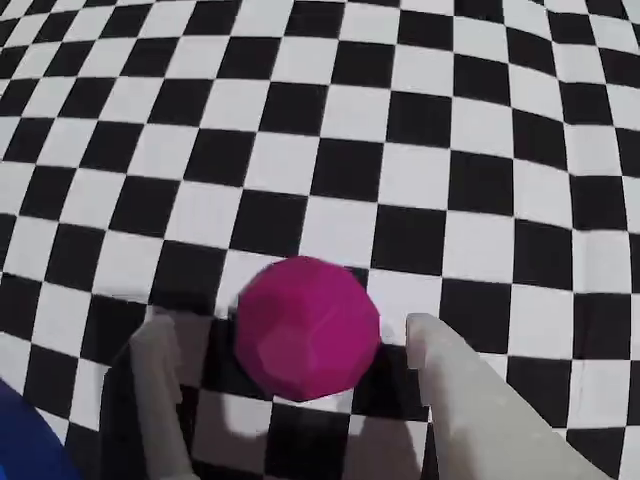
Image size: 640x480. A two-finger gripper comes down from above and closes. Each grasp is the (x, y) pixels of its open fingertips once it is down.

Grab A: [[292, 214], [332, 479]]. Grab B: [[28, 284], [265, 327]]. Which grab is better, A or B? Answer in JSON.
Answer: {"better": "A", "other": "finger_hits_object"}

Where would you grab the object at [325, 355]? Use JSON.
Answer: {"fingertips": [[206, 377], [413, 307]]}

